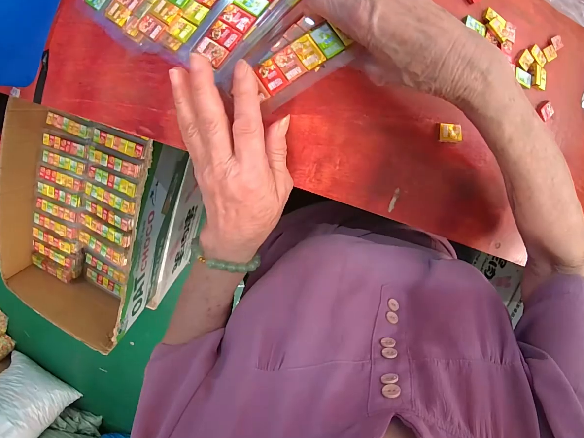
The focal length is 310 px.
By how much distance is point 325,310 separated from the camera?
0.820 ft

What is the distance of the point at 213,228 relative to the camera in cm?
26.1

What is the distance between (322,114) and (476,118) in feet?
0.444

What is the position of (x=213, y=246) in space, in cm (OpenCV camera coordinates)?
(-7.1, 2.6, 26.9)

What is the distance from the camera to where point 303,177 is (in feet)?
0.890

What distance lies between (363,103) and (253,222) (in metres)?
0.142

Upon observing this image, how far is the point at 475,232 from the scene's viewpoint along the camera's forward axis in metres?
0.294

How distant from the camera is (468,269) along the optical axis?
27.5cm

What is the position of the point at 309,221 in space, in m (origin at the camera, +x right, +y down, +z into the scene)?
(0.023, 0.004, 0.412)

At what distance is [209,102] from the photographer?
0.606 feet

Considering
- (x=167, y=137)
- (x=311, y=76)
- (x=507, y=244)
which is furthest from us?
(x=507, y=244)

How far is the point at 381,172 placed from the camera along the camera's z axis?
0.272 meters

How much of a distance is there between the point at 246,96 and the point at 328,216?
247 millimetres

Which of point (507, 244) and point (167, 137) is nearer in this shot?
point (167, 137)

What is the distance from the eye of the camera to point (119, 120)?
0.837 feet

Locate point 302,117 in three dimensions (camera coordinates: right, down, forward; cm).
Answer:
(0.9, -8.9, 25.9)

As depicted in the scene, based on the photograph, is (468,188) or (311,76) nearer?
(311,76)

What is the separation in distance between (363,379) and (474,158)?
23.0 cm

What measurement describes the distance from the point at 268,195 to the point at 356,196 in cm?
9.2

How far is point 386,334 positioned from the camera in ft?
0.789

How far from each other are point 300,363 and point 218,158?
0.164m

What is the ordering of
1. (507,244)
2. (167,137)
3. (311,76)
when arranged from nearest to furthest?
1. (311,76)
2. (167,137)
3. (507,244)
